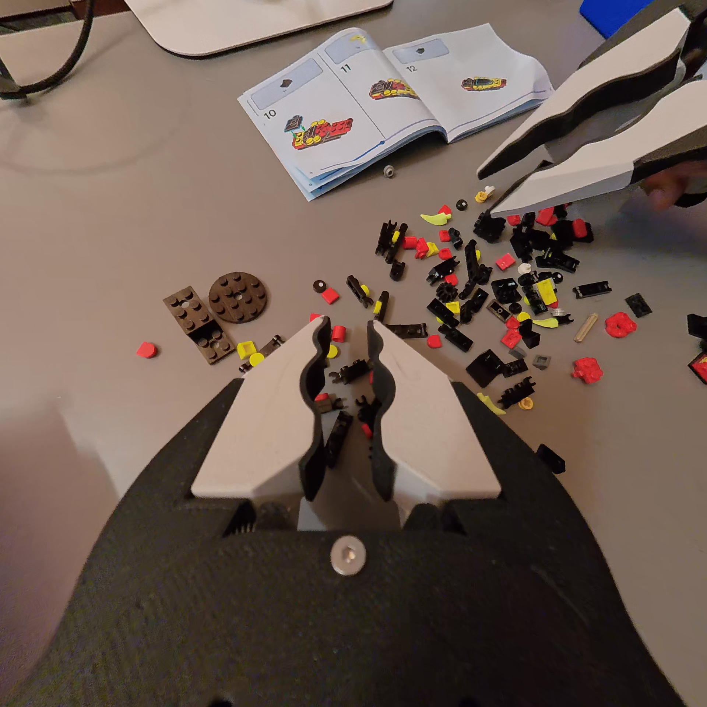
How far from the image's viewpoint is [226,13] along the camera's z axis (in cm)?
23.8

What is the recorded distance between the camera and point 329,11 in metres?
0.26

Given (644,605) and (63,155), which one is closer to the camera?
(644,605)

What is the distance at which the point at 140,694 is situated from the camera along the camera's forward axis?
3.7cm

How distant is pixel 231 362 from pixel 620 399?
9.59 inches

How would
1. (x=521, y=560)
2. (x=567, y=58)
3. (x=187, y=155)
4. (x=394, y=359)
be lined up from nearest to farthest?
(x=521, y=560)
(x=394, y=359)
(x=187, y=155)
(x=567, y=58)

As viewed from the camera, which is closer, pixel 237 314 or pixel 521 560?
pixel 521 560

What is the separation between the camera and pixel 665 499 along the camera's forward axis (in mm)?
177

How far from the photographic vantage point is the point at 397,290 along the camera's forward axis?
0.19 m

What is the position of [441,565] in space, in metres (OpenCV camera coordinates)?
(0.015, 0.035, 0.049)

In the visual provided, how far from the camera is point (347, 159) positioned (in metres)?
0.20

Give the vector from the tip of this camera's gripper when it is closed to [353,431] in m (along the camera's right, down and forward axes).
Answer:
(0.000, 0.057, 0.011)

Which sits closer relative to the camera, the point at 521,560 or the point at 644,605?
the point at 521,560

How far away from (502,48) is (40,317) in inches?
16.70

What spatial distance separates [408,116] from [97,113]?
0.688ft

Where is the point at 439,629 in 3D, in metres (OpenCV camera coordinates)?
(0.012, 0.040, 0.042)

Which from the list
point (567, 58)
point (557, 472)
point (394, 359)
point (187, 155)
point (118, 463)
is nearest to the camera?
point (394, 359)

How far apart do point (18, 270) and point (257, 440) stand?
0.634 feet

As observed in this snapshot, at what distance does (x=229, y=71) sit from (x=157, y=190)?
12.2cm

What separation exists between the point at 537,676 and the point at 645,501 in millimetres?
206

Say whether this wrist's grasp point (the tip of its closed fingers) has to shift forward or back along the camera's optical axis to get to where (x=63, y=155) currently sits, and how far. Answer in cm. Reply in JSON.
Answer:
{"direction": "forward", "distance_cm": 3.3}

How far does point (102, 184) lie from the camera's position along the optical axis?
0.604ft

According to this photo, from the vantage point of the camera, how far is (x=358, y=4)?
0.867 ft

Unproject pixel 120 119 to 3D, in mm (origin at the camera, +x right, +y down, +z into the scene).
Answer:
(-156, -158, 200)

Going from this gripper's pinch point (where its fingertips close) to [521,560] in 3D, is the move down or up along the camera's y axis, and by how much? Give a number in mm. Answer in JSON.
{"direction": "down", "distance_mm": 51}

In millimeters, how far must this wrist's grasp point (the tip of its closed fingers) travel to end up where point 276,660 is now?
126

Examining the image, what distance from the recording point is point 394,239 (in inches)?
7.70
